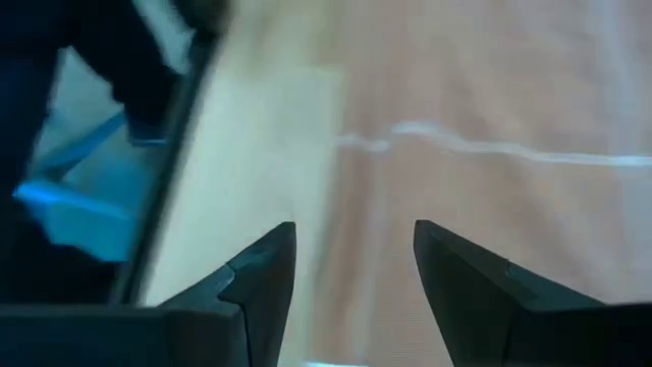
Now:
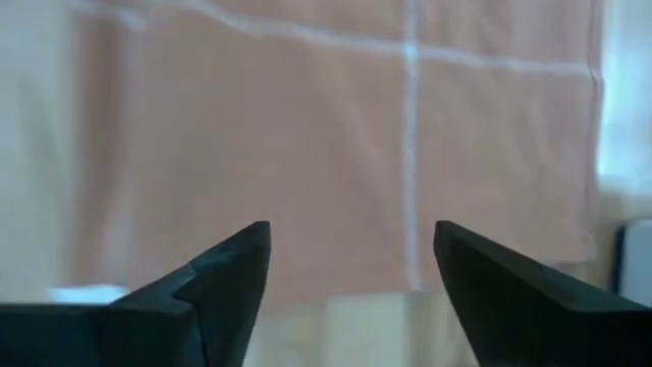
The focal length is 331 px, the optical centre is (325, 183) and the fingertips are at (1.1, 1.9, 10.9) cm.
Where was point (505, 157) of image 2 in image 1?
out of view
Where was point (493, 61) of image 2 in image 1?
out of view
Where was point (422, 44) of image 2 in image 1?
[631, 155]
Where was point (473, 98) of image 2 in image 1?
out of view
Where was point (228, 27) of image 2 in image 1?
[447, 148]
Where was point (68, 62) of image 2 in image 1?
[329, 179]
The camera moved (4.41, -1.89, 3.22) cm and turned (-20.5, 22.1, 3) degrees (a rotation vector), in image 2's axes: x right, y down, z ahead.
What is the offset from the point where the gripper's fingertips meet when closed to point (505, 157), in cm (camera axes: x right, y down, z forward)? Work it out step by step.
In image 1: out of view, so can't triangulate
Depth by eye ≈ 23.5 cm
Right of the camera = (x - centre x) · depth / focal length = (505 - 325) · 23.5 / 331 = 12.8 cm
Down from the camera = (y - centre y) · depth / focal length = (157 - 183) · 23.5 / 331 = -1.8 cm
From the fingertips = (right, down, depth) - fingertips = (12.8, -1.8, 23.5) - (1.1, 1.9, 10.9) = (11.7, -3.7, 12.6) cm
Between the fingers? no
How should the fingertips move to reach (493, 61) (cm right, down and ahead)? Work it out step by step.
In image 1: out of view, so can't triangulate
Depth by eye ≈ 22.6 cm
Right of the camera = (x - centre x) · depth / focal length = (493 - 325) · 22.6 / 331 = 11.5 cm
Down from the camera = (y - centre y) · depth / focal length = (61 - 183) · 22.6 / 331 = -8.3 cm
From the fingertips = (right, down, depth) - fingertips = (11.5, -8.3, 22.6) - (1.1, 1.9, 10.9) = (10.4, -10.2, 11.7) cm
Between the fingers? no
